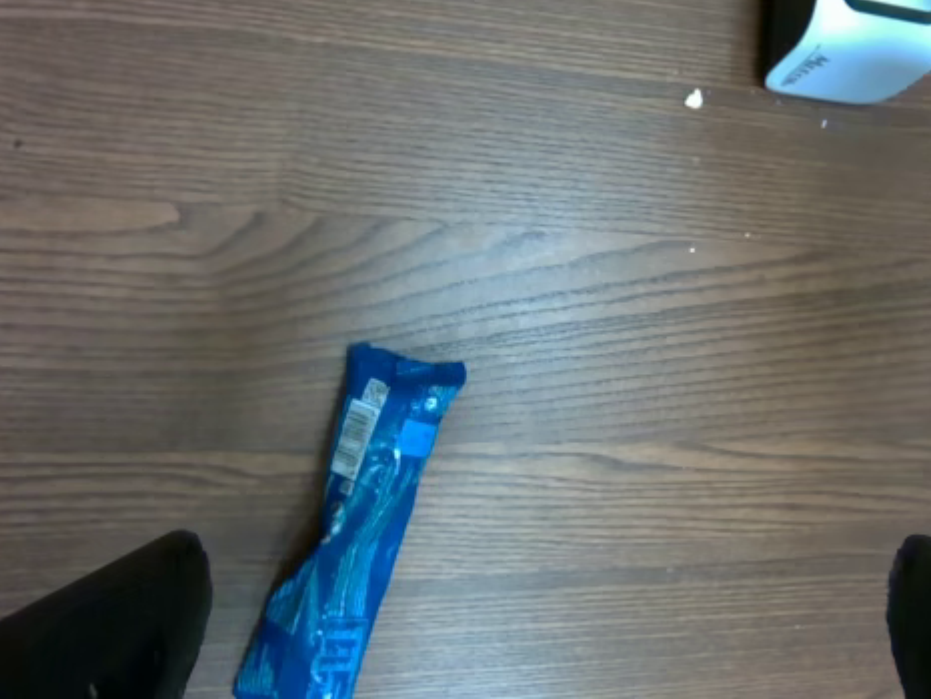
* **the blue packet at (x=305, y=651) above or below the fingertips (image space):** below
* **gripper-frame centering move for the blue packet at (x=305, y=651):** 4in to the left, 8in down
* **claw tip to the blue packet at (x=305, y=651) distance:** 11in
